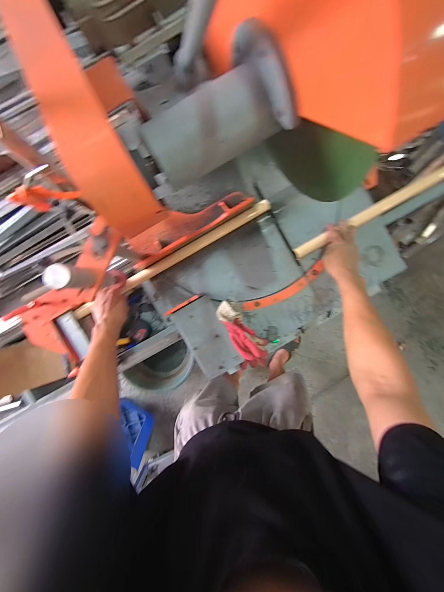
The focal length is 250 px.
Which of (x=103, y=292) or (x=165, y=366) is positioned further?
(x=165, y=366)

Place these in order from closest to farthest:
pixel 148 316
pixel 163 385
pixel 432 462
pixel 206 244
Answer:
pixel 432 462 → pixel 206 244 → pixel 148 316 → pixel 163 385

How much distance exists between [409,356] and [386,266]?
109.6cm

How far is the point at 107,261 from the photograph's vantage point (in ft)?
1.446

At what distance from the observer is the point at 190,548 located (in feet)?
0.774

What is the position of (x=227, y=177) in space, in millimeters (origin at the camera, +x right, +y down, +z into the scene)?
(16, -315, 652)

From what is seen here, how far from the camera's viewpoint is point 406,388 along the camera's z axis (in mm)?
355

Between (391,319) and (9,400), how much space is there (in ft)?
6.977

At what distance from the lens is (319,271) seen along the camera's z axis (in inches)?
26.05

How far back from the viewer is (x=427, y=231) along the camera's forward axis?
1.276 meters

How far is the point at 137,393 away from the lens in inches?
56.94

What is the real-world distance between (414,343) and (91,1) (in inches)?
72.11

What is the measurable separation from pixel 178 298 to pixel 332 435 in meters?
1.387

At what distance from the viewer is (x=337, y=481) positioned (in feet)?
0.936

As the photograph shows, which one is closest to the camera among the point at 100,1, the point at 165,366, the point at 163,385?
the point at 100,1

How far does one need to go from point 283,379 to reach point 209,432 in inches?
15.16

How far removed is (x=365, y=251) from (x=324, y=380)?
3.283 ft

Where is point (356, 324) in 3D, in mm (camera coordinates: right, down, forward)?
(248, 53, 454)

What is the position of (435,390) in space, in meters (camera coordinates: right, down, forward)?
(1.239, 0.548, 1.426)

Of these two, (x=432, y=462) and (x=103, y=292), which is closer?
(x=432, y=462)

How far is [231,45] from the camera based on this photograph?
308 mm

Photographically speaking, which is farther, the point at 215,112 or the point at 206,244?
the point at 206,244

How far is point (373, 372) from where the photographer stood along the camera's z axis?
15.57 inches
